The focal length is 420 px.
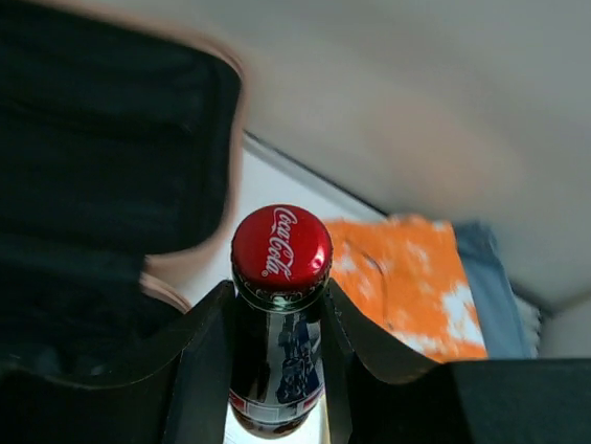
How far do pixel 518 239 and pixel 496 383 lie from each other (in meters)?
0.70

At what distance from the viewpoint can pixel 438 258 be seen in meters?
0.59

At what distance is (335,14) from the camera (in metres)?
0.54

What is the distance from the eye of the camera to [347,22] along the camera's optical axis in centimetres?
53.5

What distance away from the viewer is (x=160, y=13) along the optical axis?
63.4cm

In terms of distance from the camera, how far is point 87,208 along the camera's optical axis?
0.44 metres

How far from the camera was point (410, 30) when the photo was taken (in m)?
0.51

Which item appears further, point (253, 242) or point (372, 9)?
point (372, 9)

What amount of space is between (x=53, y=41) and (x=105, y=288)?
390 millimetres

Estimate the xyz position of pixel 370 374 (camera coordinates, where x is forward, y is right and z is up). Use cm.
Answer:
(6.4, 1.2, -2.4)

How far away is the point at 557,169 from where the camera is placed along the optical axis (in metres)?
0.55

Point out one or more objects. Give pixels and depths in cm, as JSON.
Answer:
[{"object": "cola bottle", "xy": [282, 247], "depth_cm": 11.5}]

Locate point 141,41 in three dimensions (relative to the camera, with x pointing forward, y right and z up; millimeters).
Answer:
(593, -220, 258)

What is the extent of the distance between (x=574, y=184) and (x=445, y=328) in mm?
265

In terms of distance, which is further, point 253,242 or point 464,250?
point 464,250

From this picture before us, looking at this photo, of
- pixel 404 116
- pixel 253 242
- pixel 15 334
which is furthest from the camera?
pixel 404 116

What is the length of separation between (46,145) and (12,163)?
0.05 meters

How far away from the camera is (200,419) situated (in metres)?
0.09
